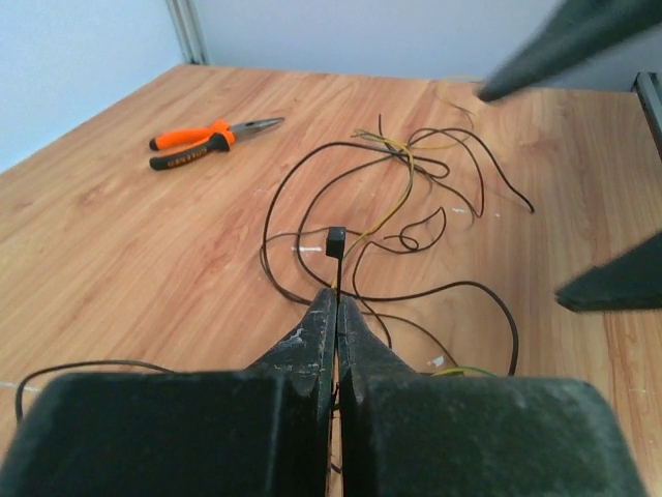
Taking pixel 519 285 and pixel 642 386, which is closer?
pixel 642 386

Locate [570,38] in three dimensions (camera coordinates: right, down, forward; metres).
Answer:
(0.063, -0.058, 0.108)

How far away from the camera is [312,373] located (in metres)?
0.08

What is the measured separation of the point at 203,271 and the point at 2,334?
0.501 feet

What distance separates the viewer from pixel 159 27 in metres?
0.68

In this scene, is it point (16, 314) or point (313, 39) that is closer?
point (16, 314)

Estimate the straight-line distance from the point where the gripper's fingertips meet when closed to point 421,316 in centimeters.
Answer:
15.1

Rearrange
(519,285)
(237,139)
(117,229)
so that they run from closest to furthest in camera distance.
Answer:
(519,285)
(117,229)
(237,139)

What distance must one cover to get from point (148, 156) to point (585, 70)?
23.77 inches

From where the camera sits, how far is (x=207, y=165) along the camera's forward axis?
17.92 inches

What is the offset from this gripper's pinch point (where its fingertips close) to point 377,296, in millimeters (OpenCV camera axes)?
(30, 14, 152)

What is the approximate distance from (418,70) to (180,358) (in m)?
0.56

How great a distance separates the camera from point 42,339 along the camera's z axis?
0.29m

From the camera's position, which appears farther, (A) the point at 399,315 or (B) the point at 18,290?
(B) the point at 18,290

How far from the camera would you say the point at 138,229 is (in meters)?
0.38

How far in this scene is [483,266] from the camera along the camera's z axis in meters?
0.32

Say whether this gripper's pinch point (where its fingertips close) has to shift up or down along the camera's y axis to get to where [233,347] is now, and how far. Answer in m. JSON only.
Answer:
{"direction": "down", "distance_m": 0.047}

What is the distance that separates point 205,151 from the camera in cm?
46.0

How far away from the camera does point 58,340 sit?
29.4cm

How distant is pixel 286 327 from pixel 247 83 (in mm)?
472

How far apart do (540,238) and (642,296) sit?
20.3cm

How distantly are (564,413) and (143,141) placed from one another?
567 mm

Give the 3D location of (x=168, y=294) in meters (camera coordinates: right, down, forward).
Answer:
(-0.134, 0.033, 0.319)

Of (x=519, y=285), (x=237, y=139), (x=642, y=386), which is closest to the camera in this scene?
(x=642, y=386)

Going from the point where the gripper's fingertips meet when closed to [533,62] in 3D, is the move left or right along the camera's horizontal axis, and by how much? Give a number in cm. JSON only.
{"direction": "right", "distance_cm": 5.7}

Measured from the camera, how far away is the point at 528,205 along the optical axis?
0.36m

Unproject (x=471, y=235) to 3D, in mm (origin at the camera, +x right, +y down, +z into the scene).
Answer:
(113, -14, 341)
